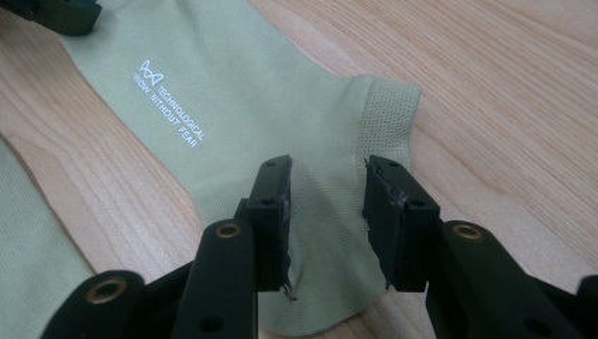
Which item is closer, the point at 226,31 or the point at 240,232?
the point at 240,232

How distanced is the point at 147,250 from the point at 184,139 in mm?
44

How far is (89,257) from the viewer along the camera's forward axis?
4.24 inches

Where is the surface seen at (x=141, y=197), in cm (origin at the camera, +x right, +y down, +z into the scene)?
(-5.9, 1.1, 11.5)

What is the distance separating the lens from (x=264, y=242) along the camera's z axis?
7.2 cm

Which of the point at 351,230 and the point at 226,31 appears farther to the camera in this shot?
the point at 226,31

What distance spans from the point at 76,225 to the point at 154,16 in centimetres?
10.0

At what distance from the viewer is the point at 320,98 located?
0.422 feet

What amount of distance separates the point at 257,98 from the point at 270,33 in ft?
0.114

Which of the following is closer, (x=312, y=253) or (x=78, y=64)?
(x=312, y=253)

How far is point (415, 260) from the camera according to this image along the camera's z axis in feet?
0.239

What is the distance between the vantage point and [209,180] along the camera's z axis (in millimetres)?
117

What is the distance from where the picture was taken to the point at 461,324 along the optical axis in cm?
5.7

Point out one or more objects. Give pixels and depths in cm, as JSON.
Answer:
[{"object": "sock", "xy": [233, 106], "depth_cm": 12.8}]

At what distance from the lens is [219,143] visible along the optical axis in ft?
0.400

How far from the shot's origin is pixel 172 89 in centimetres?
13.1

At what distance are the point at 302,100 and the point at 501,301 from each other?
0.323ft

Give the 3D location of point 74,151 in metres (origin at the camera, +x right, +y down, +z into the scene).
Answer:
(-0.090, -0.007, 0.122)
